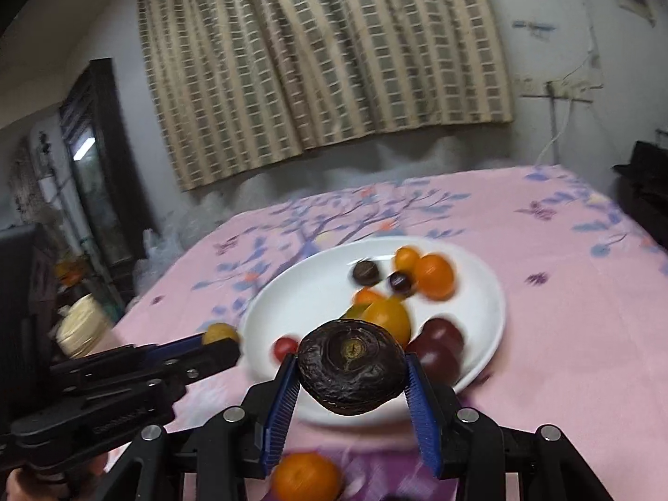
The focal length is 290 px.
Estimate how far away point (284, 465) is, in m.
0.16
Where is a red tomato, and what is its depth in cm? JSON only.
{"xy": [286, 345], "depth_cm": 24.8}
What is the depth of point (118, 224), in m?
1.20
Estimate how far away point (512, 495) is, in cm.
11.8
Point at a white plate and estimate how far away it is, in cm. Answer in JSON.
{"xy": [315, 290], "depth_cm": 35.2}
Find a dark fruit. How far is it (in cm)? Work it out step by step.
Pixel: (351, 362)
Endpoints: (306, 390), (395, 341)
Size in the image = sqrt((395 - 306)^2 + (390 - 341)^2) = 102 px
Real size: about 4.1 cm
Distance from the camera = focal length * real size / size in the image = 290 * 4.1 / 102 = 11.7 cm
